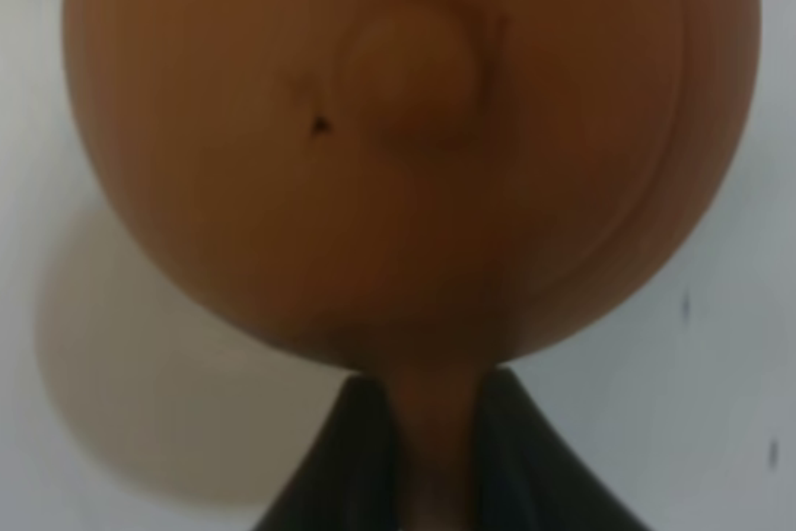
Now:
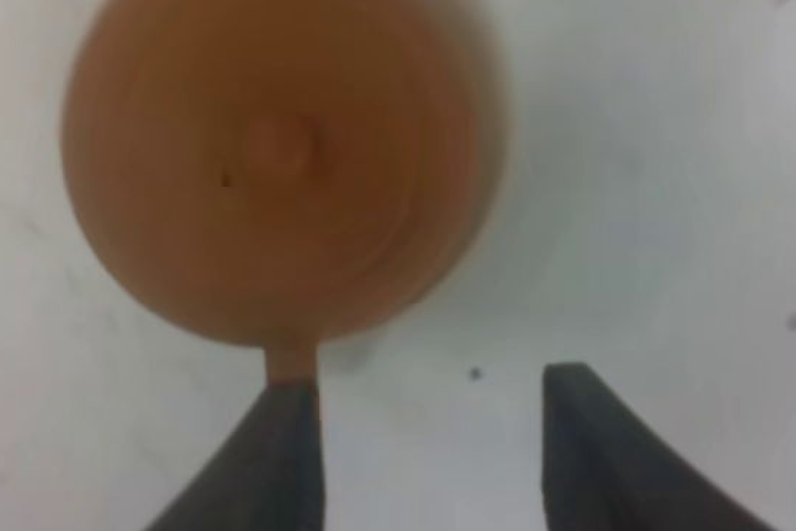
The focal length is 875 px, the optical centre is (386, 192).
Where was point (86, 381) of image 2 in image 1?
out of view
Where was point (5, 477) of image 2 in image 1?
out of view
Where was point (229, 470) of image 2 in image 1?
on the gripper
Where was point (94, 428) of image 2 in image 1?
out of view
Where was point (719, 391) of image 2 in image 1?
out of view
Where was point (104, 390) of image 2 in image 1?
out of view
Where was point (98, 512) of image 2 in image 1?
out of view
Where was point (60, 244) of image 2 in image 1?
out of view
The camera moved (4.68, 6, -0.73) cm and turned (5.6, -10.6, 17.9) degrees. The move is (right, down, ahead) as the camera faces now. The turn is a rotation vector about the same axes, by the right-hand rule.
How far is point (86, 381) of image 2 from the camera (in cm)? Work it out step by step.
Same point in image 1: out of view, so can't triangulate
Depth by eye: about 24.8 cm
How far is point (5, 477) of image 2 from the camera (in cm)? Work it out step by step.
Same point in image 1: out of view, so can't triangulate
Depth by eye: about 24.8 cm
